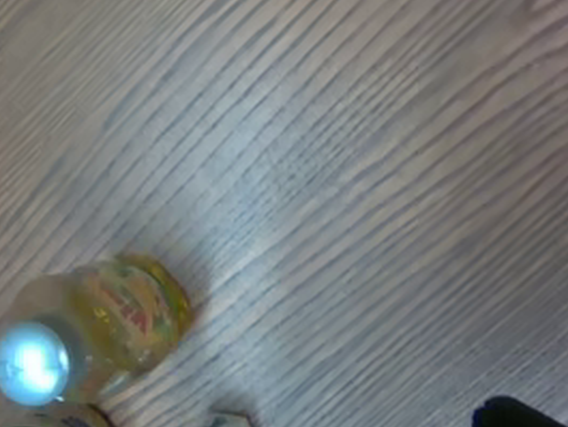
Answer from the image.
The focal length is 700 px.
(1) Estimate the camera's range to point [504, 295]. (Unit: mm)
Solution: 393 millimetres
(2) How far does point [202, 114] lie from the point of view of this shot? (Unit: mm)
Solution: 401 millimetres
(3) which is nearer, point [131, 367] or point [200, 89]
Solution: point [131, 367]
(4) What's the z-distance of point [208, 187] from the camera? (Unit: mm)
Solution: 402 millimetres
(5) Estimate how far from the lens point [155, 59] is. (Unit: mm)
Solution: 402 millimetres
(6) please estimate depth for point [275, 237]
(Unit: mm)
Solution: 400 millimetres
(7) Between point [155, 59] and point [202, 114], what's the distance? (Unit: mm)
Solution: 44 millimetres
(8) how far point [504, 295] from point [208, 187]
(Unit: mm)
Solution: 165 millimetres
